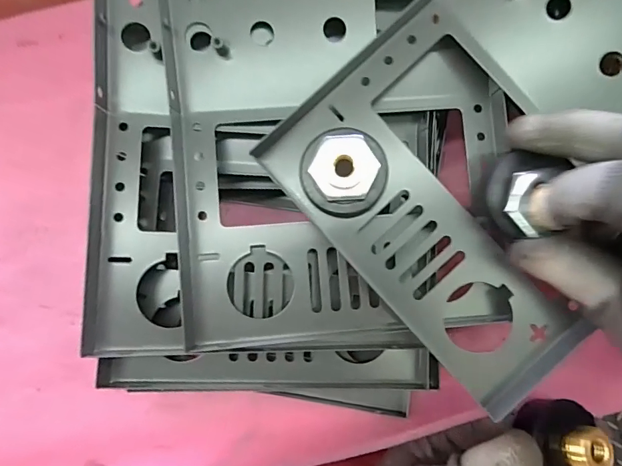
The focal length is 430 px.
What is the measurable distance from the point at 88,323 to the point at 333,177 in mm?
121

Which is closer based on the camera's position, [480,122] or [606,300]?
[606,300]

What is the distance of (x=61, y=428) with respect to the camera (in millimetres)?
263

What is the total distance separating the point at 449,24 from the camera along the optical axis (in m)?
0.190

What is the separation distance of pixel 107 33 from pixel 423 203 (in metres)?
0.163

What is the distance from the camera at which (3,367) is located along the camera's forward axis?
277 millimetres

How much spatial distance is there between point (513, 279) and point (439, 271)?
0.106ft

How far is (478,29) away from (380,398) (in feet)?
0.618

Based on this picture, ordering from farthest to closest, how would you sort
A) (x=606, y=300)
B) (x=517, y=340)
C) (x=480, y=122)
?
1. (x=480, y=122)
2. (x=517, y=340)
3. (x=606, y=300)

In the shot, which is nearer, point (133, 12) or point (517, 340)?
point (517, 340)

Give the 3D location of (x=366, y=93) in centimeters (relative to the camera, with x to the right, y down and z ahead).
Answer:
(2.5, -6.3, 19.4)

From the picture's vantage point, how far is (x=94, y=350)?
0.663ft

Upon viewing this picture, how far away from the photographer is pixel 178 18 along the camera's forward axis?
20.7 centimetres

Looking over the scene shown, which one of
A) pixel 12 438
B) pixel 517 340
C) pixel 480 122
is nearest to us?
pixel 517 340

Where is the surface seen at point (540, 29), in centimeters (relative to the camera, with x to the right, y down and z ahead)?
(10.2, -9.0, 18.4)

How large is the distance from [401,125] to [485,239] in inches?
3.04

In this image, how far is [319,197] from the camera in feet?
0.613

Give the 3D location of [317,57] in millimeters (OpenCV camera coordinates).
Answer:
(3, -84, 207)

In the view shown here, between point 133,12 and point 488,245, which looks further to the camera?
point 133,12

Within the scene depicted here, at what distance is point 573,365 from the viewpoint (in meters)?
0.224

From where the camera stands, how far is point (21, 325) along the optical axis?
28.3cm

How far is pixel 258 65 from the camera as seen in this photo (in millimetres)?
211

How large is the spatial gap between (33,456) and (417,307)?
235mm
